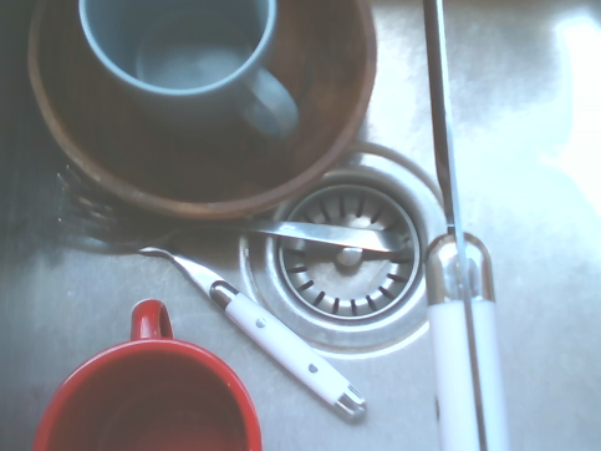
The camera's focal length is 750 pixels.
Q: What's the depth to point (194, 335) (centimeters)? Reply in plain English.
A: Point (194, 335) appears at a camera distance of 36.7 cm.
Q: How much distance separates the camera from point (534, 45) (centimeters)? Reply in plain English.
A: From the lens, point (534, 45) is about 40.1 cm away.
Q: In three-dimensional space, how far apart are point (494, 217) and point (212, 430) (centimeters)? Reply in plain English.
A: The distance of point (494, 217) from point (212, 430) is about 17.4 cm.
Q: Estimate how far point (565, 60) lies from point (457, 30) in the physical scene. Answer in centimeters. Reply in plain English.
A: distance from point (457, 30) to point (565, 60) is roughly 5.9 cm
Q: Which is closer to the camera if you compare point (565, 60) and point (212, 430)? Reply in plain English.
A: In the depth comparison of point (565, 60) and point (212, 430), the closer one is point (212, 430).
Q: quick q: point (409, 37) under 21 cm from the cam? True or false?
A: False
Q: Estimate how far from the lens point (494, 217) is. Answer in centimeters. Reply in plain English.
A: From the viewpoint of this photo, point (494, 217) is 38.5 cm away.
Q: How far from the camera would you say point (457, 30) is (centimeters)? Reply in plain English.
A: The camera sees point (457, 30) at a depth of 40.3 cm.
